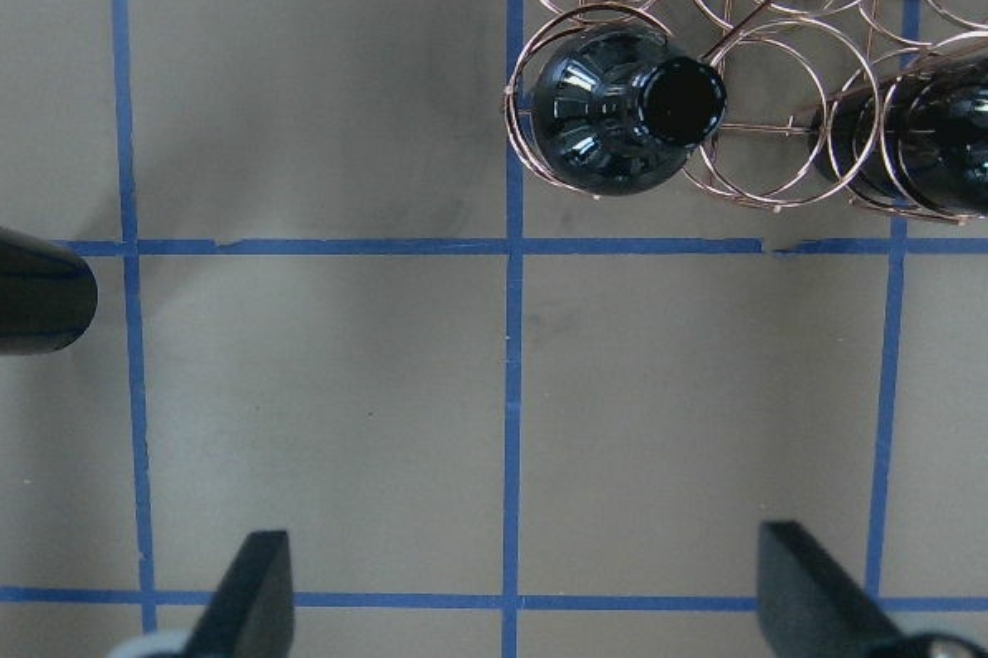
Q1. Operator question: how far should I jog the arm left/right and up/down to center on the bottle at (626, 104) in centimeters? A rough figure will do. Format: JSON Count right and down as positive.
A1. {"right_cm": 4, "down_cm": -10}

